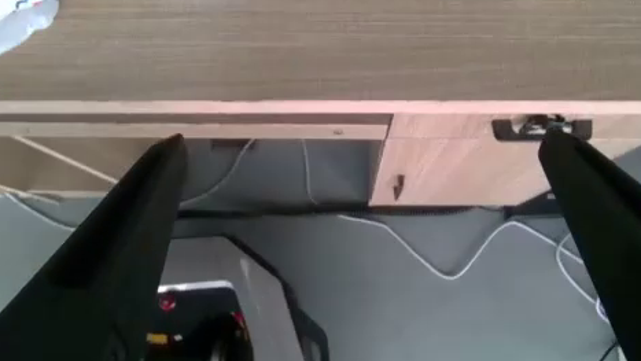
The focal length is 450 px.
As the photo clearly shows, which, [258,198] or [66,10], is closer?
[66,10]

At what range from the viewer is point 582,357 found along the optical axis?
1.01 metres

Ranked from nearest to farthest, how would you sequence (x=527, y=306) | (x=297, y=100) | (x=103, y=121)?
(x=297, y=100) → (x=103, y=121) → (x=527, y=306)

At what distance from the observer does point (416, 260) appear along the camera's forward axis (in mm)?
1078

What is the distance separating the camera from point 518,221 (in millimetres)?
1086

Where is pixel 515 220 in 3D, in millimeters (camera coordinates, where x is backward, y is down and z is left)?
(-1089, 97, -477)

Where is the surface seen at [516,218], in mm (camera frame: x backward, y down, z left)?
(-1090, 94, -481)

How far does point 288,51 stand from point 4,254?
3.509ft

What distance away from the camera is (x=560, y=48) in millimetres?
410

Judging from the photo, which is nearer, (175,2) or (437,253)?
(175,2)

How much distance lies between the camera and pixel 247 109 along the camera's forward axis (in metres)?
0.42

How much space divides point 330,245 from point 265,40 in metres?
0.73

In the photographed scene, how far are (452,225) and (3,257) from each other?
110.6 cm

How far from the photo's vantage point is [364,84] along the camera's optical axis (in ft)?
1.33

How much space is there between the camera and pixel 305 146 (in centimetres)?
115.1

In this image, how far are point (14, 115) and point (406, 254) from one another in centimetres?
83.4

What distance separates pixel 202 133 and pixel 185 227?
631 millimetres

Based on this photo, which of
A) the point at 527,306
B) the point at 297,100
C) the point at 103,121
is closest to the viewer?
the point at 297,100

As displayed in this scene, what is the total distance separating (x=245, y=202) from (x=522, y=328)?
2.360ft

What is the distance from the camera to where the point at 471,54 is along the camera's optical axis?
0.41 metres

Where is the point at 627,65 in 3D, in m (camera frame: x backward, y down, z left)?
(-0.405, -0.107, -0.285)

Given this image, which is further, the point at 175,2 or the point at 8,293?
the point at 8,293

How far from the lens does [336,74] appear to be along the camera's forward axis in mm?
409
